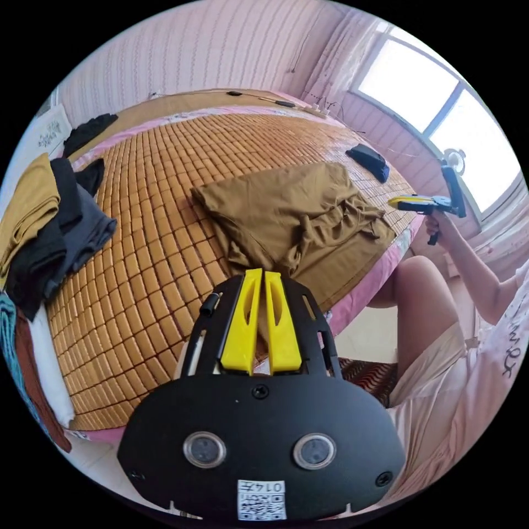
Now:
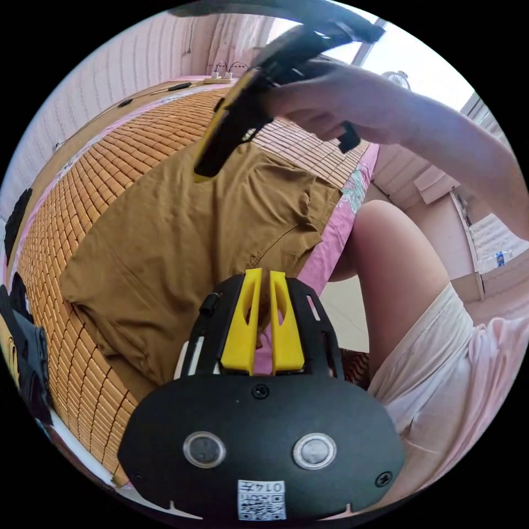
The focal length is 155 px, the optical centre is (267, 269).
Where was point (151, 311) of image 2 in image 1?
[293, 253]
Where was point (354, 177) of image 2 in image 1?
[405, 232]
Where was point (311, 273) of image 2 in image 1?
[376, 276]
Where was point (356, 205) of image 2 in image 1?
[403, 252]
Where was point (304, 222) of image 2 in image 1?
[379, 246]
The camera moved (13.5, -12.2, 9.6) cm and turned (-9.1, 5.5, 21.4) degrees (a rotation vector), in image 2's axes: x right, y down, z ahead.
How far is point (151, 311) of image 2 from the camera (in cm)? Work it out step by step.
In image 1: (293, 253)
Lens distortion: too large to triangulate
Estimated depth ~ 14.6 cm
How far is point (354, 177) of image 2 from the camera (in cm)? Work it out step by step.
In image 1: (405, 232)
Lens distortion: too large to triangulate
Estimated depth ~ 31.1 cm
